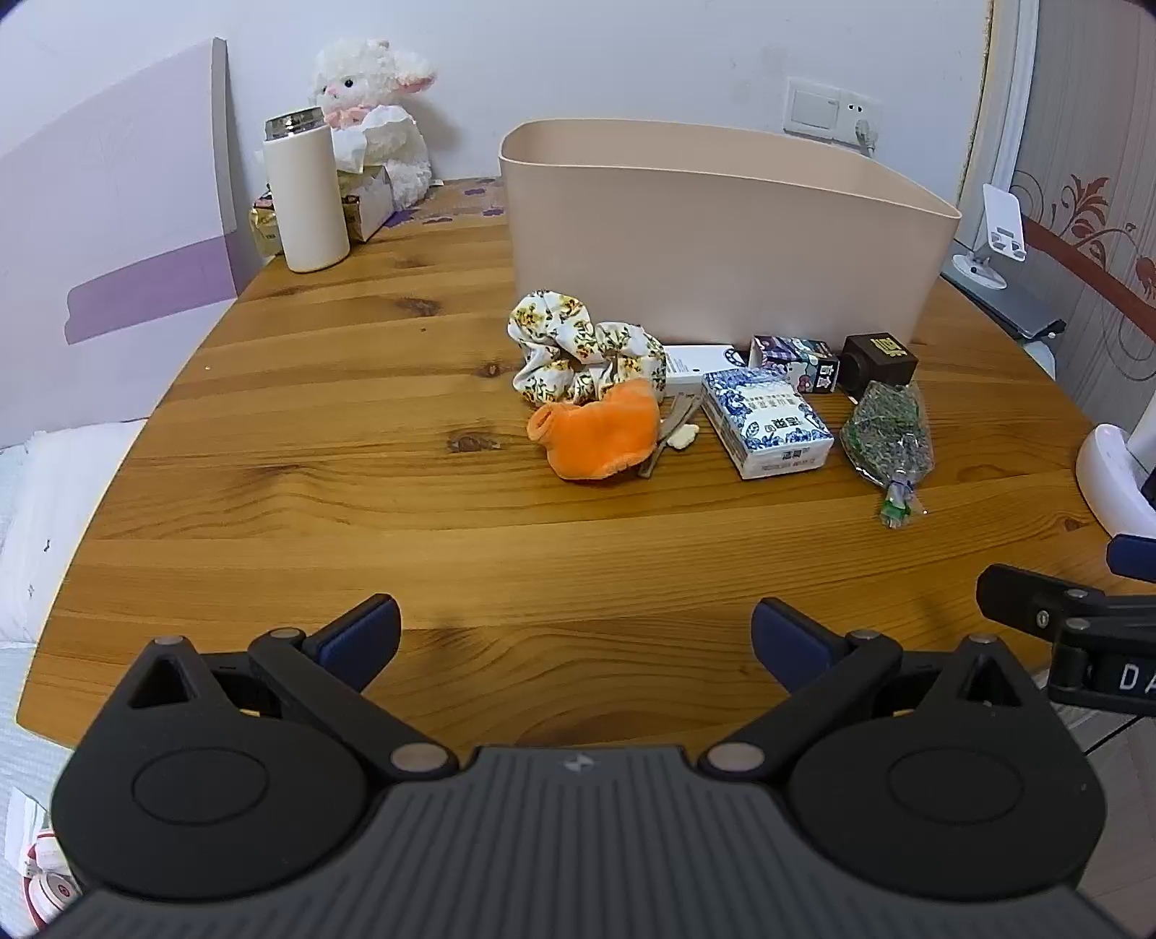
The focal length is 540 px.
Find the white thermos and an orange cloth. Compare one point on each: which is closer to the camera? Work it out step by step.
White thermos: pixel (304, 196), depth ≈ 38.3 cm
Orange cloth: pixel (600, 434), depth ≈ 22.9 cm
Comparison: 22.9 < 38.3
Answer: orange cloth
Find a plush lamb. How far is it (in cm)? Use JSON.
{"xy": [376, 116], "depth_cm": 47.2}
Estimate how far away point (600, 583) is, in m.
0.208
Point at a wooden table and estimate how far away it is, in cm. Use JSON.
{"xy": [326, 470], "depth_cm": 25.1}
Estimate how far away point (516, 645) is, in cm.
18.8
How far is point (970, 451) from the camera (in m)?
0.271
